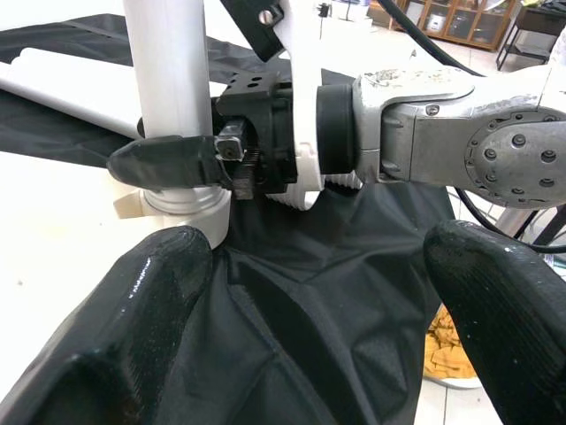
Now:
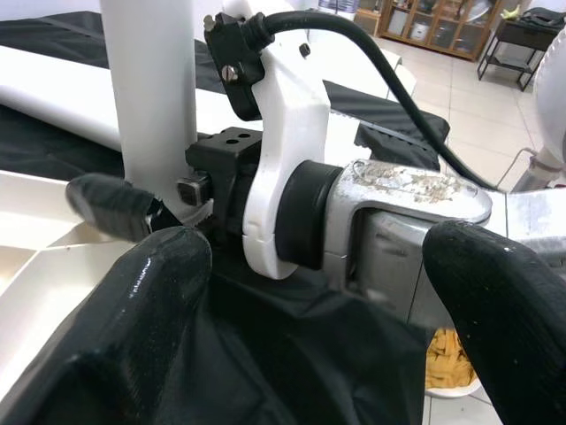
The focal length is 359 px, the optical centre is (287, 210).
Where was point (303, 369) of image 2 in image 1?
[309, 329]
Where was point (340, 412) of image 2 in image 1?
[342, 365]
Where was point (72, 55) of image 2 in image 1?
[95, 54]
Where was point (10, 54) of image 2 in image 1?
[40, 55]
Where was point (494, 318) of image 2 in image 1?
on the gripper
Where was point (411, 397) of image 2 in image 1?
[409, 356]
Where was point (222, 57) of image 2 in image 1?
moved
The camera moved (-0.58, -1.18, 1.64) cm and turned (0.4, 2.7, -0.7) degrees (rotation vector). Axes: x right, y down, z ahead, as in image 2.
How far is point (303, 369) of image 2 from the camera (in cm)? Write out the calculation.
Same point in image 1: (309, 329)
Lens distortion: small
With the camera's turn undone = (309, 329) rotated by (-0.4, -2.7, 0.7) degrees = (291, 332)
Disparity in y = 332 - 369 = -37 px
Pixels from centre = 332 - 210 = 122 px
Depth = (focal length × move down - pixels from centre × move ahead) / disparity = (359 × (-1.18) - 122 × 1.64) / (-37) = (-423.62 - 200.08) / (-37) = -623.7 / (-37) = 16.9 cm
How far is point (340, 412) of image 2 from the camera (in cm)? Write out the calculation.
Same point in image 1: (342, 365)
Lens distortion: small
With the camera's turn undone = (342, 365) rotated by (-0.4, -2.7, 0.7) degrees = (323, 368)
Disparity in y = 368 - 412 = -44 px
Pixels from centre = 368 - 210 = 158 px
Depth = (focal length × move down - pixels from centre × move ahead) / disparity = (359 × (-1.18) - 158 × 1.64) / (-44) = (-423.62 - 259.12) / (-44) = -682.74 / (-44) = 15.5 cm
